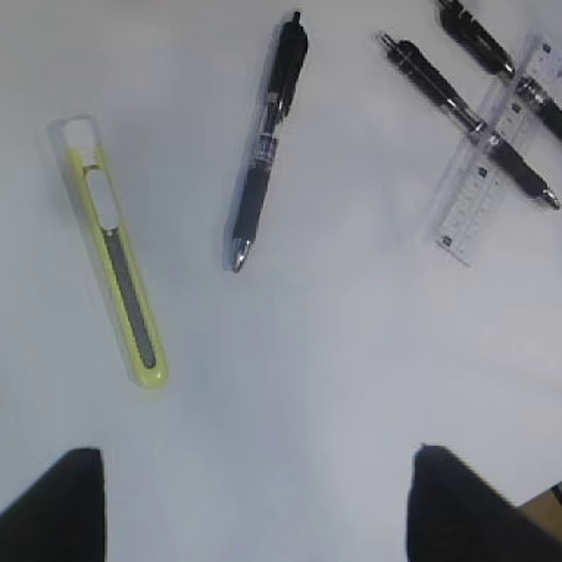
[request] To get my fingers lined up with the pen @ (294, 44), which way and how far do I move sideways?
A. right 2.2 cm
B. left 2.2 cm
[reply] A. right 2.2 cm
[request] Is the pen @ (294, 44) beyond where the jaws end up after a 60 cm advance along their pointing direction?
A. Yes
B. No
[reply] B. No
[request] In the wrist image, what vertical offset does the pen @ (294, 44) have from the end effector's pointing axis?
A. down 6.5 cm
B. up 6.5 cm
[reply] B. up 6.5 cm
